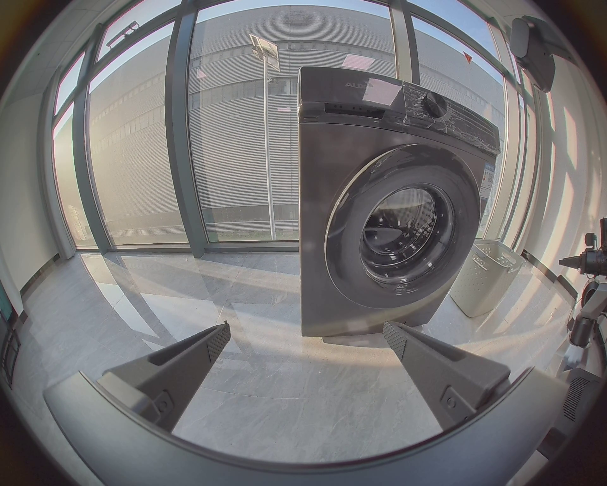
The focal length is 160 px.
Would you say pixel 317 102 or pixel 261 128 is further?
pixel 261 128

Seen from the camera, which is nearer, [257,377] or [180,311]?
[257,377]

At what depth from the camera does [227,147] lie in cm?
90.6

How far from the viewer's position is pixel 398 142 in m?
0.278

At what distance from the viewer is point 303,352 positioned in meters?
0.561

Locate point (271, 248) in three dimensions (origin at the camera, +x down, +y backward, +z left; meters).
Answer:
(0.043, -1.194, 0.237)

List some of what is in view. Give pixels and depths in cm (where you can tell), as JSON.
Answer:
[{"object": "washing machine", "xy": [392, 209], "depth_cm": 39.4}, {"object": "tall windows", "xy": [195, 139]}]

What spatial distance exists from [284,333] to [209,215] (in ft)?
3.266

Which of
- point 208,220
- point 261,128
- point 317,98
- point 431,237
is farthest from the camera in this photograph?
point 208,220

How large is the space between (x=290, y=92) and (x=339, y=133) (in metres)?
0.841

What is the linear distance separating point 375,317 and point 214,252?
3.903 ft

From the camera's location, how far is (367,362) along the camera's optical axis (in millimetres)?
507

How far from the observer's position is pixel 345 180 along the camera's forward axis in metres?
0.326

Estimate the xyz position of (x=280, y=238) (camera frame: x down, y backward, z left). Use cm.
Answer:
(-3.0, -124.0, 17.8)

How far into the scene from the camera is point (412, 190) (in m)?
0.347

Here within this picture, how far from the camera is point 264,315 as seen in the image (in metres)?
0.712

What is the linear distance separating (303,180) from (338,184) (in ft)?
0.248

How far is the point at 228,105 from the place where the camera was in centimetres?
77.1
